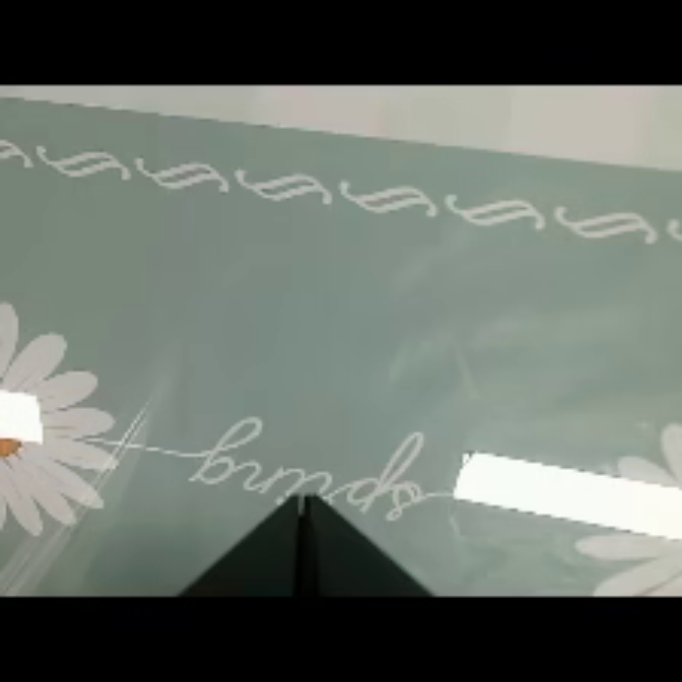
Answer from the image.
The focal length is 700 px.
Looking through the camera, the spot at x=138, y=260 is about 27 centimeters away.
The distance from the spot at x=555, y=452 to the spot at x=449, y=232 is 10 centimeters.
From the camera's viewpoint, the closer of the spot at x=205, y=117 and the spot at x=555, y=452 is the spot at x=205, y=117.
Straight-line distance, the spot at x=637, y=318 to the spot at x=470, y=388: 6 centimeters.
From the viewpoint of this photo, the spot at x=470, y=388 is 28 centimeters away.
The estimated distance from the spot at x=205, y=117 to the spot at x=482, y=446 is 17 centimeters.
